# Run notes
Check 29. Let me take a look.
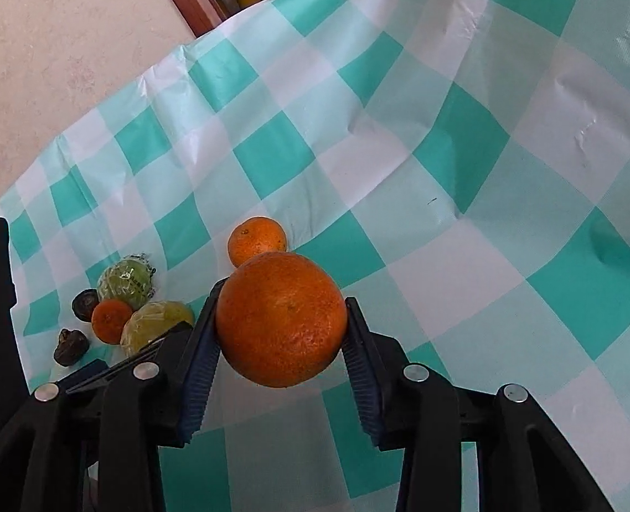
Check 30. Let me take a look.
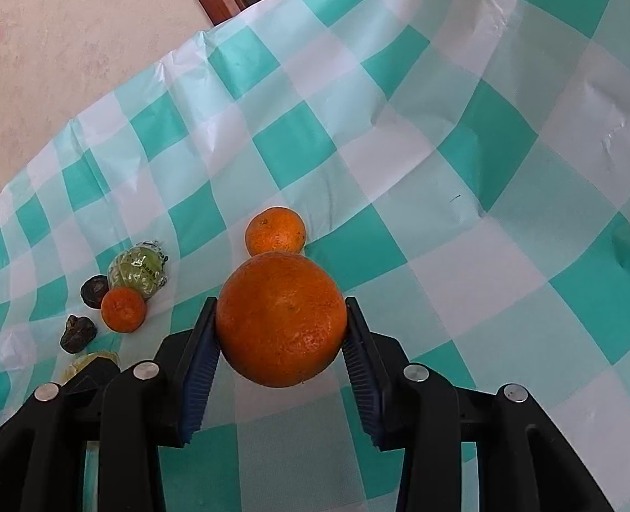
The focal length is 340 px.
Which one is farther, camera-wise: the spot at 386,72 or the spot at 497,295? Of the spot at 386,72 and the spot at 497,295, the one with the larger depth is the spot at 386,72.
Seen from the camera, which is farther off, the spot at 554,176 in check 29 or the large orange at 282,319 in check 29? Checking the spot at 554,176 in check 29 against the large orange at 282,319 in check 29, the farther from the camera turns out to be the spot at 554,176 in check 29.
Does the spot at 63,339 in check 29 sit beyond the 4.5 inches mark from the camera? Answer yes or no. Yes.
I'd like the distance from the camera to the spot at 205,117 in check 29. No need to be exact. The range from the camera to the spot at 205,117 in check 29 is 12 inches.
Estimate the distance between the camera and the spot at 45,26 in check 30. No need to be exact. The spot at 45,26 in check 30 appears at a camera distance of 18 inches.
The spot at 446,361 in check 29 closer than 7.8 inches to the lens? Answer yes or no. Yes.
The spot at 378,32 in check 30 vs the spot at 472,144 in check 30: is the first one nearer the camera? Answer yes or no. No.
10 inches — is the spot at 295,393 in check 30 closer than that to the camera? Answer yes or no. Yes.
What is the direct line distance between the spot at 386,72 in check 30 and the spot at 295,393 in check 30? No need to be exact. Measured point to point, the spot at 386,72 in check 30 and the spot at 295,393 in check 30 are 9 inches apart.
